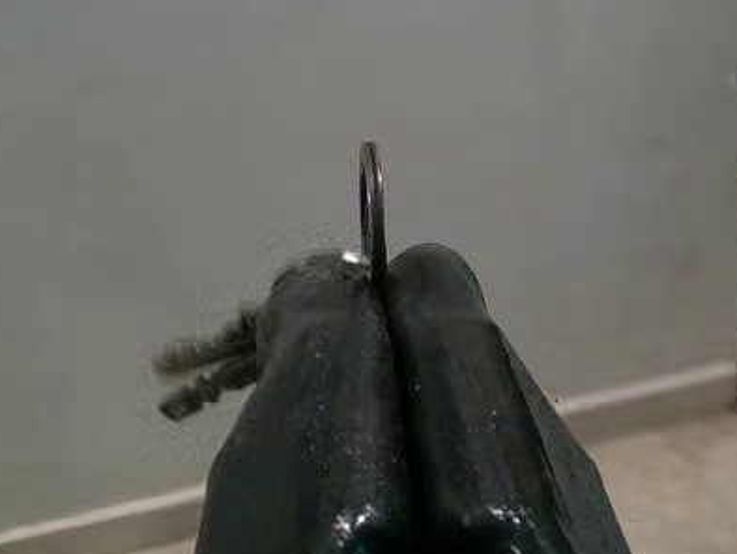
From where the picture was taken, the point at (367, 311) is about 8.0 cm away.
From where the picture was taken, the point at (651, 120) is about 93.4 cm away.
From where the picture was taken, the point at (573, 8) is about 85.5 cm away.
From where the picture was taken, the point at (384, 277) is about 9.4 cm away.
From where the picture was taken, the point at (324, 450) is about 6.1 cm away.
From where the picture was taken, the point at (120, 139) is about 82.3 cm away.
